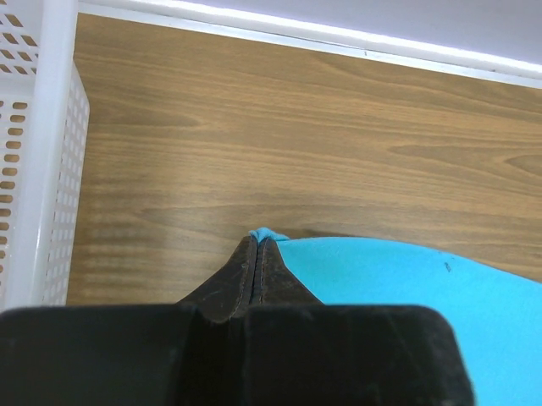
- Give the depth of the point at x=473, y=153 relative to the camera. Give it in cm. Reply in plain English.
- The point at x=473, y=153 sits 26.3 cm from the camera.
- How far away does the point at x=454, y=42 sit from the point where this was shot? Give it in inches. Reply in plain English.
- Relative to the camera, the point at x=454, y=42 sits at a depth of 10.6 in.
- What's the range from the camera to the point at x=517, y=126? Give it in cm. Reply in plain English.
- The range from the camera to the point at x=517, y=126 is 26.8 cm.
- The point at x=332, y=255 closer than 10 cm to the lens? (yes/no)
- no
